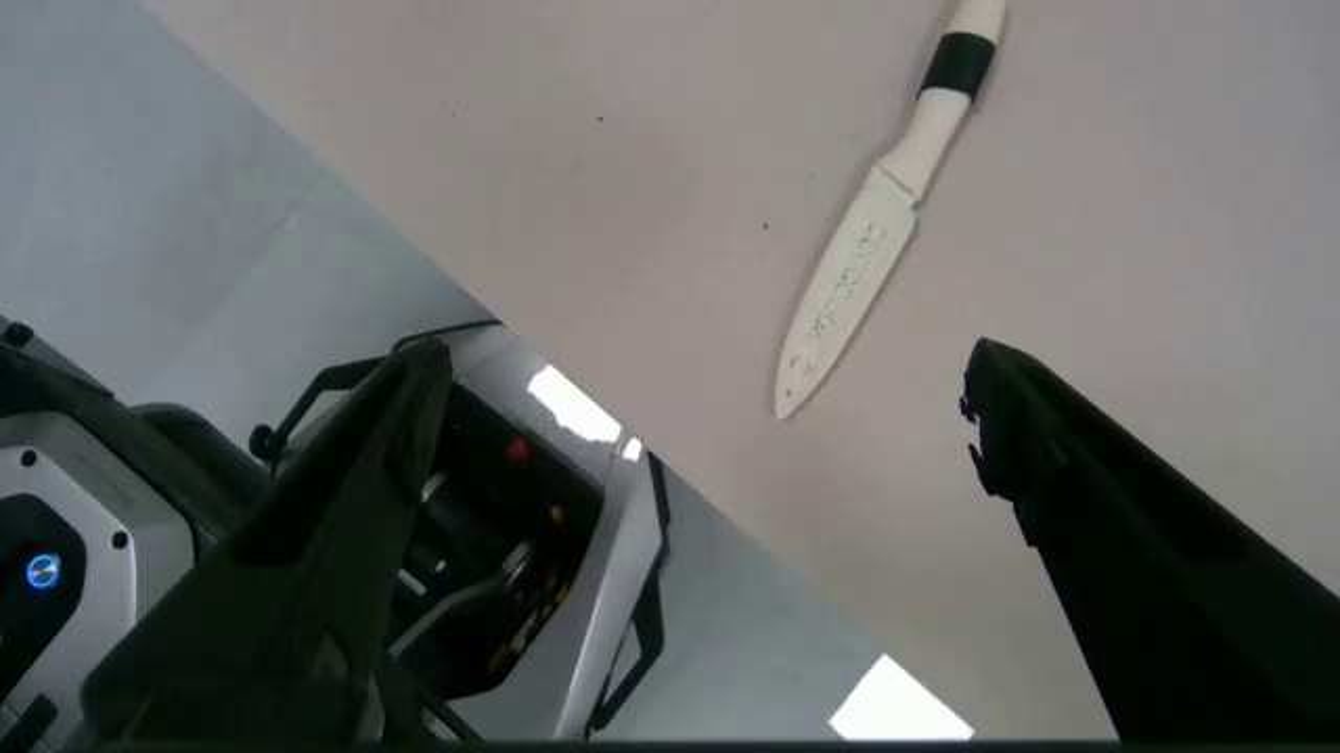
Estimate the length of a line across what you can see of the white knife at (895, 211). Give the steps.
Physical size ≈ 2.4 cm
Opposite edges: (861, 193), (914, 222)
Size in pixels = √((914 - 861)² + (222 - 193)²) = 60 px
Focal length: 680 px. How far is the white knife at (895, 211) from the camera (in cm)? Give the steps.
Depth = focal length · physical size / size in pixels = 680 · 2.4 / 60 = 27.2 cm
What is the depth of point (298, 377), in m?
1.205
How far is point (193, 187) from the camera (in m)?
1.214
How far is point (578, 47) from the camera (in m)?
0.297
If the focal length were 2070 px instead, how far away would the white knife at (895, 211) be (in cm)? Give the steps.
Depth = focal length · physical size / size in pixels = 2070 · 2.4 / 60 = 82.8 cm
